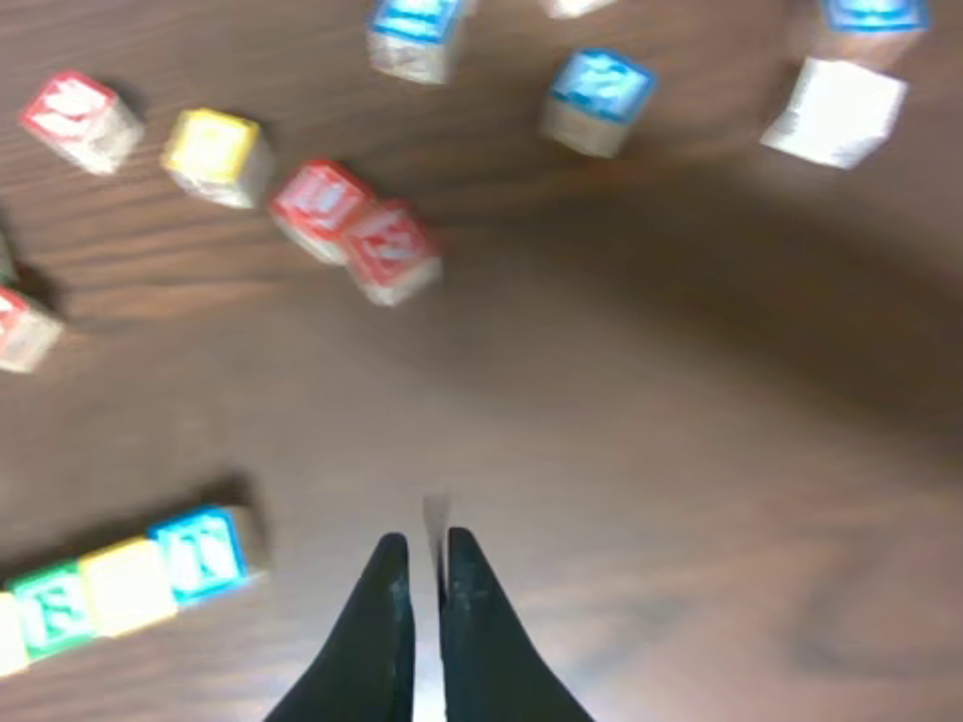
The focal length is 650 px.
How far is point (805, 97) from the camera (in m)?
0.282
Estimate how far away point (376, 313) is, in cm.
30.3
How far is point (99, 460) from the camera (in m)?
0.295
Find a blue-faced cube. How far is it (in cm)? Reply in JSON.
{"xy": [406, 39], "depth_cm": 29.9}
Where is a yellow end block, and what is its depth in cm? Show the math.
Pixel: (125, 570)
Opposite edges: (114, 547), (139, 627)
Size in the image = √((139 − 114)² + (627 − 547)²) = 84 px
Physical size ≈ 3.2 cm
Depth = focal length × physical size ÷ size in the image = 650 × 3.2 ÷ 84 = 24.8 cm
